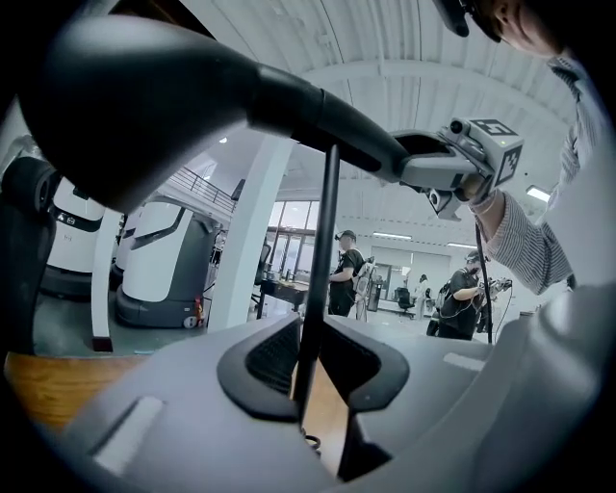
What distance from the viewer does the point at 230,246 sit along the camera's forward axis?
3.474ft

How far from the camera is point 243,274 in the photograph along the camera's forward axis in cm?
103.4

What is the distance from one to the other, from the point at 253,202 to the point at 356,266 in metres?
1.216

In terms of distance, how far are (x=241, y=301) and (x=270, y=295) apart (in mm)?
509

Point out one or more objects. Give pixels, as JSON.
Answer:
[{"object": "stem", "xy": [322, 270]}]

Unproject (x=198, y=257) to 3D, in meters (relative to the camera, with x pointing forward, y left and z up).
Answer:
(1.086, 0.949, -0.113)

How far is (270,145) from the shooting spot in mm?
1211

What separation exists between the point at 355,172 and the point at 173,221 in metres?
2.734

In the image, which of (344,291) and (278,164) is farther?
(344,291)

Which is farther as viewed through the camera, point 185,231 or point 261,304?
point 261,304

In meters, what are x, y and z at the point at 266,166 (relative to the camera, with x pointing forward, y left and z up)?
(1.152, 0.366, 0.687)

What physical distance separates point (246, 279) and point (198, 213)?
0.701m

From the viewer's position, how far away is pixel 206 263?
1159 mm

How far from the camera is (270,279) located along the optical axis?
157.5cm

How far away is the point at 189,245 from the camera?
1.001 meters

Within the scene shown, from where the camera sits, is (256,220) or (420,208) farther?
(420,208)

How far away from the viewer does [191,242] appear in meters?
1.014

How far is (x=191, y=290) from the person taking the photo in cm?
102.4
